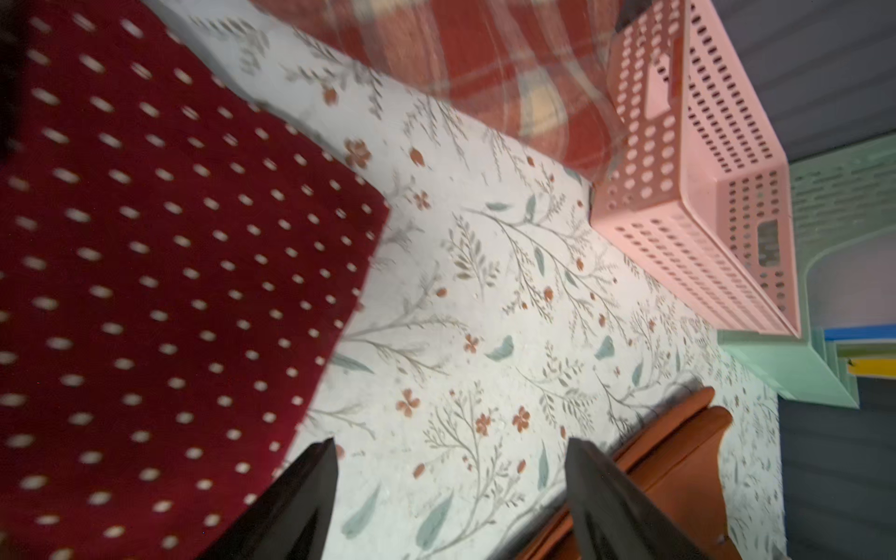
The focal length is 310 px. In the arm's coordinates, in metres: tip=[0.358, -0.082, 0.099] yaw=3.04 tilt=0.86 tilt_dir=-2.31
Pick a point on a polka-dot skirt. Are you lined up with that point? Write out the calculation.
Polka-dot skirt: pixel (169, 266)
Going straight down, the gripper lands at: (355, 410)
Gap right in the picture ≈ -0.079 m
Gap up in the picture ≈ 0.058 m
Picture right, in the arm's axes = (cos(yaw), sin(yaw)) = (cos(3.04), sin(3.04)) = (-0.995, 0.101)
Picture up, in the arm's axes = (-sin(yaw), cos(yaw)) = (-0.101, -0.995)
Move = gap right * picture right + gap up * picture up = -0.079 * (-0.995, 0.101) + 0.058 * (-0.101, -0.995) = (0.073, -0.066) m
New position = tip + move = (0.358, -0.082) + (0.073, -0.066) = (0.431, -0.148) m
Distance to move = sqrt(0.073^2 + (-0.066)^2) = 0.098 m
Lined up (within 0.02 m)? 0.098 >= 0.02, so no
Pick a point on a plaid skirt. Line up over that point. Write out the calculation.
Plaid skirt: pixel (509, 73)
Going straight down, the gripper lands at: (355, 410)
Gap right in the picture ≈ 0.079 m
Gap up in the picture ≈ 0.195 m
Picture right, in the arm's axes = (cos(yaw), sin(yaw)) = (cos(3.04), sin(3.04)) = (-0.995, 0.101)
Picture up, in the arm's axes = (-sin(yaw), cos(yaw)) = (-0.101, -0.995)
Move = gap right * picture right + gap up * picture up = 0.079 * (-0.995, 0.101) + 0.195 * (-0.101, -0.995) = (-0.098, -0.186) m
New position = tip + move = (0.358, -0.082) + (-0.098, -0.186) = (0.260, -0.268) m
Distance to move = sqrt((-0.098)^2 + (-0.186)^2) = 0.210 m
Lined up to begin with (within 0.02 m)? 0.210 >= 0.02, so no
